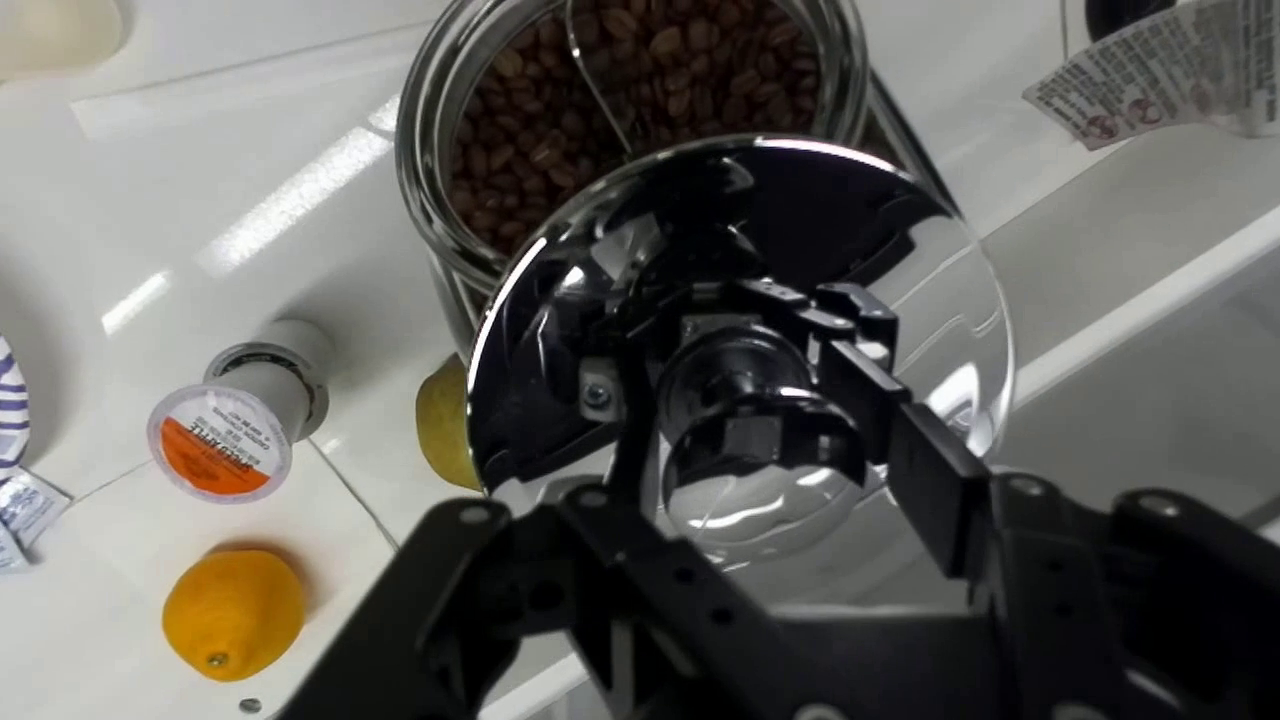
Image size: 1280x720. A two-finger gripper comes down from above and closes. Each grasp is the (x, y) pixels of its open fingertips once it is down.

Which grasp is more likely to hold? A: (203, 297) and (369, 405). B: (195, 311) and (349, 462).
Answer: B

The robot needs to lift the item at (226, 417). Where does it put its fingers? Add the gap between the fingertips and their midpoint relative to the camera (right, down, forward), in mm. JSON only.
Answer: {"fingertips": [[158, 361], [328, 457]], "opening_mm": 73, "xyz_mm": [-163, 19, 300]}

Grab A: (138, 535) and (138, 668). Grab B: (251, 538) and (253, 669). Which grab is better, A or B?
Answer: B

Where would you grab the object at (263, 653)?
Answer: [[158, 564], [317, 642]]

